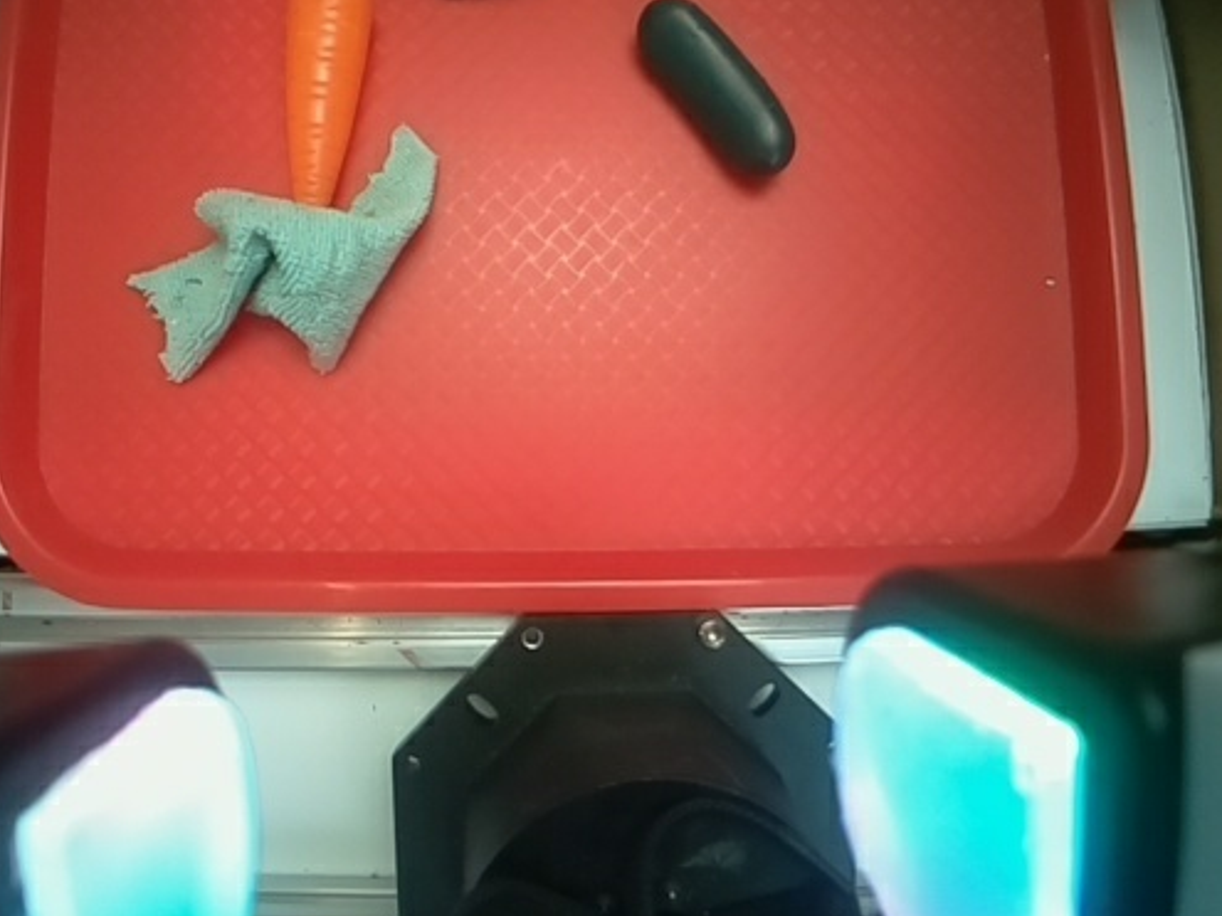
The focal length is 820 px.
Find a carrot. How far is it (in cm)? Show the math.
Location: (332, 6)
Edge pixels: (287, 39), (369, 44)
Size in pixels = √((369 − 287)² + (44 − 39)²) = 82 px
True size ≈ 2.8 cm
Depth = focal length × true size / size in pixels = 820 × 2.8 / 82 = 28.0 cm
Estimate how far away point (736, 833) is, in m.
0.203
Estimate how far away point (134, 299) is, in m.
0.289
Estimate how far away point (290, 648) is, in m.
0.282
